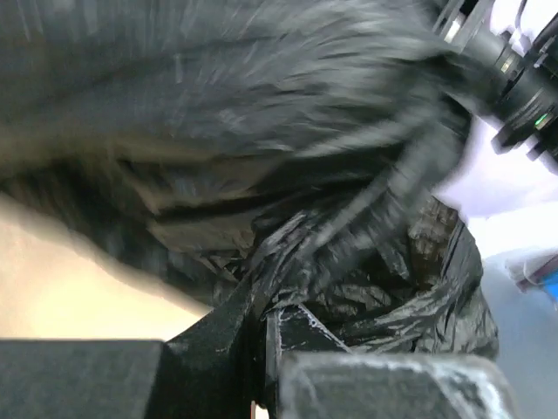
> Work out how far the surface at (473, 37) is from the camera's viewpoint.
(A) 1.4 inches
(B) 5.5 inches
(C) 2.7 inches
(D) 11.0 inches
D
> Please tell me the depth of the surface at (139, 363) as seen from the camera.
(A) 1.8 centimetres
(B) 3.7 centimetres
B
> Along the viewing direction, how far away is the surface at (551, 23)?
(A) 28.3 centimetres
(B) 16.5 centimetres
A
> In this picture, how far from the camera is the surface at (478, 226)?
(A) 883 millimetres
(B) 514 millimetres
B
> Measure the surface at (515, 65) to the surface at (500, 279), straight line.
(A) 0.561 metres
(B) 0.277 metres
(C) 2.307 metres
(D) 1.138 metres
A
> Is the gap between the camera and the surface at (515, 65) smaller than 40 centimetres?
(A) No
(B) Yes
B
